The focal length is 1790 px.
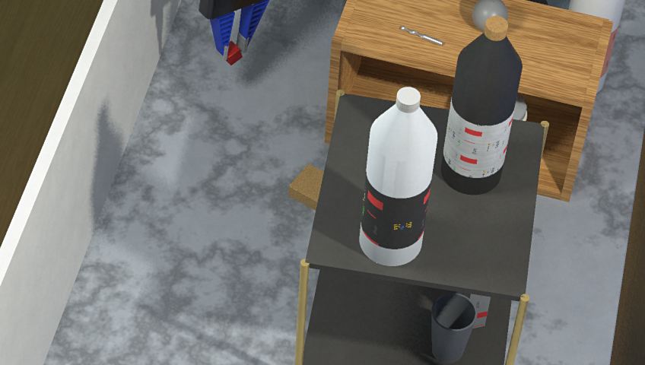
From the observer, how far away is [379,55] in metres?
2.820

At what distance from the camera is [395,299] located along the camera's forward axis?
2.821 metres

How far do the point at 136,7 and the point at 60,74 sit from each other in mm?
1472

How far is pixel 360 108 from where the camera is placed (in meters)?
2.663

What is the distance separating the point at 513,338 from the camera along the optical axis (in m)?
2.539

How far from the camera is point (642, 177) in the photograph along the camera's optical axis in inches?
164.88

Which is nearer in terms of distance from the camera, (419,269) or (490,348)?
(419,269)

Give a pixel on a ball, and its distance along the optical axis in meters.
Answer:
(487,11), 2.810 meters

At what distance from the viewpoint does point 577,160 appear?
9.462 ft

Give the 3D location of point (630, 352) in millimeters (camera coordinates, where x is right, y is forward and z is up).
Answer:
(666, 3888, -368)

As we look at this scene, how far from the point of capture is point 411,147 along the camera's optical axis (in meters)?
2.299

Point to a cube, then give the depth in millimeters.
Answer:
(233, 53), 2945 millimeters

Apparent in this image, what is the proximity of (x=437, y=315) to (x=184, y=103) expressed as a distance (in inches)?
24.89

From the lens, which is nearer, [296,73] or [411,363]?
[411,363]

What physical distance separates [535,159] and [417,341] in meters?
0.360

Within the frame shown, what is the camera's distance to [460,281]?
2.478 m

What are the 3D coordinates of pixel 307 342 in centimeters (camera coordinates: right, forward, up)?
(-2.3, 276.5, -24.7)

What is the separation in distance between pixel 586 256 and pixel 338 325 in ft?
1.414

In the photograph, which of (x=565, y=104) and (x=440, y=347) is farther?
(x=565, y=104)
